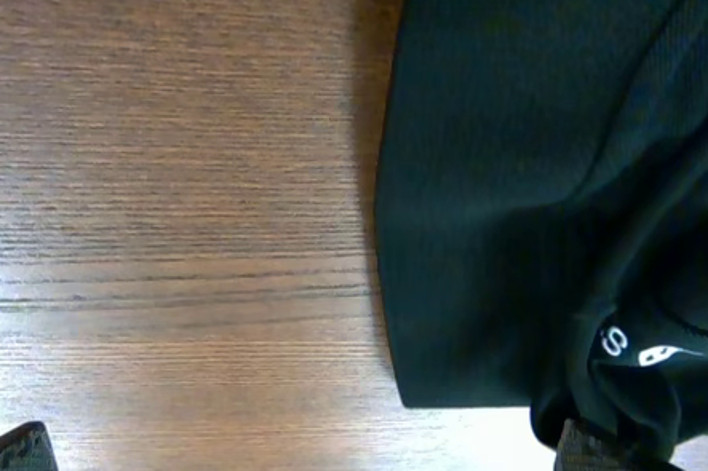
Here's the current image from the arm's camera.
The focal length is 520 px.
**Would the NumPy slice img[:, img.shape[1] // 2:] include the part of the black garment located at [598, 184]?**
Yes

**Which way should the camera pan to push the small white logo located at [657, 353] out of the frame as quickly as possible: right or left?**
Left

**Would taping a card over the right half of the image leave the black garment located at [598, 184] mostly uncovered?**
No

